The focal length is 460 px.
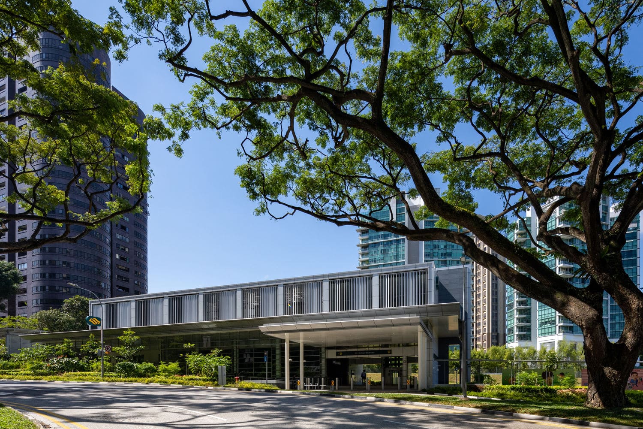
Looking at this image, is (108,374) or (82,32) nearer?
(82,32)

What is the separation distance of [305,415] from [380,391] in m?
17.4

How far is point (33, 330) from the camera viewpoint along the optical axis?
67938mm

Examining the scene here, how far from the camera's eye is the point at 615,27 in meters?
13.6

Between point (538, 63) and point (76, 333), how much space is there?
1932 inches

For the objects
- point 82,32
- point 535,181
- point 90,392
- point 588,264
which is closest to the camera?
point 82,32

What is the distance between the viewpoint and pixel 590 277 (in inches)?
581

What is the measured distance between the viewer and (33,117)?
13352 mm

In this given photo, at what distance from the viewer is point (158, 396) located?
20.2 m

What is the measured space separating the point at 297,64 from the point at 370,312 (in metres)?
21.2

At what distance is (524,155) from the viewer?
1931 centimetres

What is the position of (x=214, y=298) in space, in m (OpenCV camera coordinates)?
(-9.38, 7.42, 40.62)

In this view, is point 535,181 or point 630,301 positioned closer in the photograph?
point 630,301

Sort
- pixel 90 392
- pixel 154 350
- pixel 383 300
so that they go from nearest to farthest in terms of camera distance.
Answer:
pixel 90 392
pixel 383 300
pixel 154 350

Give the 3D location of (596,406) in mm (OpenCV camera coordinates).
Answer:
(8105, 5657, 13578)

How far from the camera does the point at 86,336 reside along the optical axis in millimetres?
48312

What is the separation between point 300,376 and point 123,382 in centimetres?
1368

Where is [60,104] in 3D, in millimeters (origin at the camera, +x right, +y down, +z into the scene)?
(-7626, -3197, 13469)

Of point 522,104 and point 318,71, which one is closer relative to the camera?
point 318,71

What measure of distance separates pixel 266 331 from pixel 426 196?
17.4 meters

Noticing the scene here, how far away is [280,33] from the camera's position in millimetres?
14422

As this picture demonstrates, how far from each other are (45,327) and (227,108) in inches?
2853

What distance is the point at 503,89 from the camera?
15.8 meters
